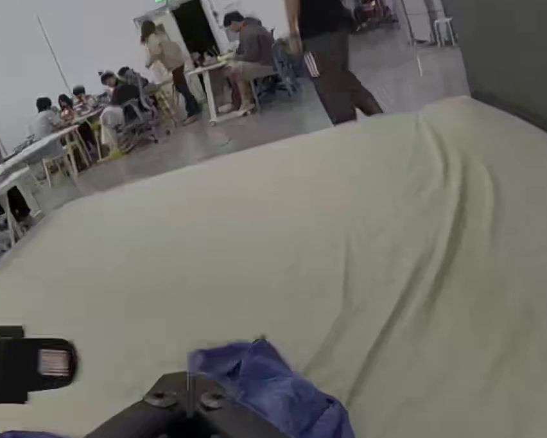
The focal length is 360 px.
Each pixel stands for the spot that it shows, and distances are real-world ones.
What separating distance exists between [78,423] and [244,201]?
0.71 metres

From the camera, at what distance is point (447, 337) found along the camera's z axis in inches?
18.20

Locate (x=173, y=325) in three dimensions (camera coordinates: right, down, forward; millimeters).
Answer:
(-176, 194, 625)

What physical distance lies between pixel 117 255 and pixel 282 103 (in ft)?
12.93

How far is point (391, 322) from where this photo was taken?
51.7 cm

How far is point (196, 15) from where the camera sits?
19.860 ft

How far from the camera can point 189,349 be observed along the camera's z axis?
0.56 meters

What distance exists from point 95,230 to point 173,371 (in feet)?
2.57

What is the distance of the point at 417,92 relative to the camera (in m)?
3.40

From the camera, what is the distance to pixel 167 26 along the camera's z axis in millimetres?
6118

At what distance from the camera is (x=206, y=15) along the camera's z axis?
6.05 metres

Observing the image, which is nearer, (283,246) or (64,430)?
(64,430)

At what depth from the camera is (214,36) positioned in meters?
6.26

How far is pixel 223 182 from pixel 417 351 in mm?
873

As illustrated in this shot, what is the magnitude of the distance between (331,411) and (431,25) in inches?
259.10

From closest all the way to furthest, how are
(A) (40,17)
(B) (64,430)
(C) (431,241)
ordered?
(B) (64,430) → (C) (431,241) → (A) (40,17)

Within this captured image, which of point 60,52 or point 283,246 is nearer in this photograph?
point 283,246

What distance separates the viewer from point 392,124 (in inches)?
49.38

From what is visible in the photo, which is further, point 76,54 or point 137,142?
point 76,54

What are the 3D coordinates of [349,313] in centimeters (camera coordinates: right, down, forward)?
(12.2, 14.4, 55.4)

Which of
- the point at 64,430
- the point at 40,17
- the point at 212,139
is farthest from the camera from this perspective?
the point at 40,17

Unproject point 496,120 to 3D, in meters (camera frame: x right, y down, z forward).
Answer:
(0.729, -0.301, 1.028)

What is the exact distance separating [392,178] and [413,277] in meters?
0.37
